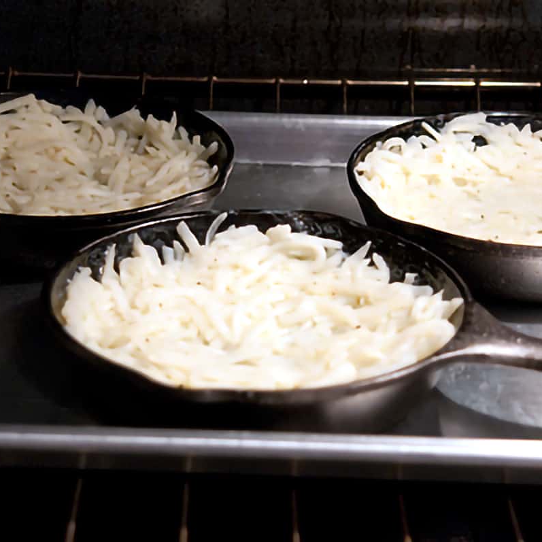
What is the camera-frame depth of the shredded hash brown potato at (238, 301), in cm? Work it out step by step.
Opposite edges: (74, 271), (444, 346)
True span across the view ≈ 15.5 cm
Apparent span = sqrt((444 - 74)^2 + (346 - 271)^2) = 378 px
Focal length ≈ 1980 px
Distance from the camera = focal length * true span / apparent span = 1980 * 15.5 / 378 = 81.2 cm
